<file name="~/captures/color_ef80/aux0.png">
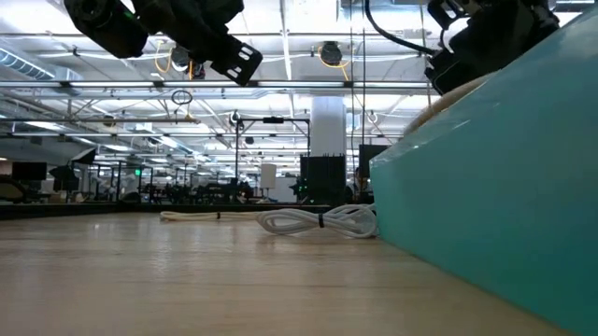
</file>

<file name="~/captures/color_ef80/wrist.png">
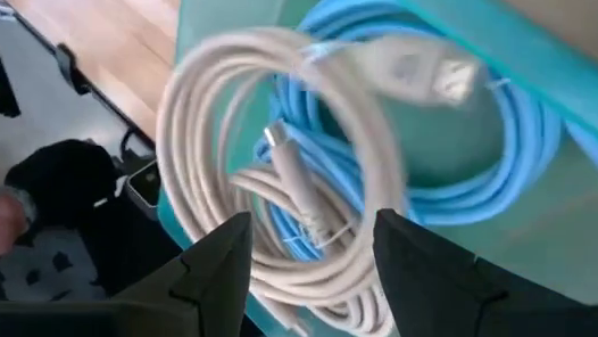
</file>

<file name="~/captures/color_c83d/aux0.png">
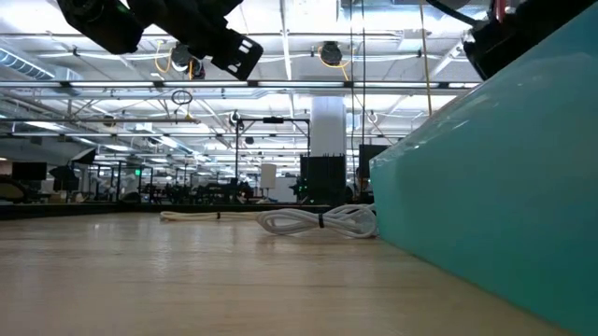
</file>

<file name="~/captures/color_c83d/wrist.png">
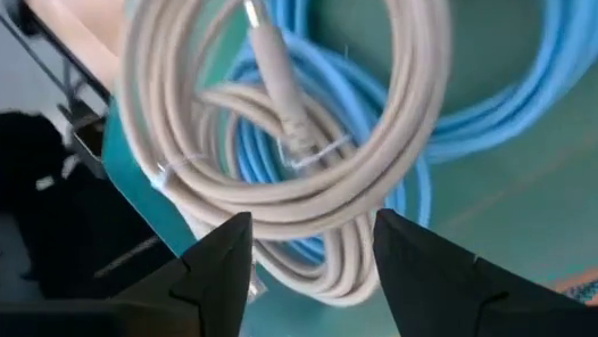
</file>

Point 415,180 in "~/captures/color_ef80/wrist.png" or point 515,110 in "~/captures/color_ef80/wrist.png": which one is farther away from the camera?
Point 415,180 in "~/captures/color_ef80/wrist.png".
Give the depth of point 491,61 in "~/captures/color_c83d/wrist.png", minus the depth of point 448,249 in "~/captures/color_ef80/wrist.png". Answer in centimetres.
7.2 centimetres.
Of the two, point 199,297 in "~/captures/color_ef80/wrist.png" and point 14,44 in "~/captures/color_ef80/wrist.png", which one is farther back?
Point 14,44 in "~/captures/color_ef80/wrist.png".
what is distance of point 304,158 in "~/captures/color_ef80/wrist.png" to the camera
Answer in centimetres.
18.6 centimetres.
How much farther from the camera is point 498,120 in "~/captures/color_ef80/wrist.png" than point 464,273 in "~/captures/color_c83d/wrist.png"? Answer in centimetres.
9.7 centimetres.
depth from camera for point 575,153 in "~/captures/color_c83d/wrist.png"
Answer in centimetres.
15.0 centimetres.
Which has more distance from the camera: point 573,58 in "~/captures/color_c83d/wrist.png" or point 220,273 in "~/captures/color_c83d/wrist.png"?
Point 573,58 in "~/captures/color_c83d/wrist.png".
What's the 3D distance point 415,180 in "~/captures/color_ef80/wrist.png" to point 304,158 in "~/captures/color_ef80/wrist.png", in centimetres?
6.9 centimetres.
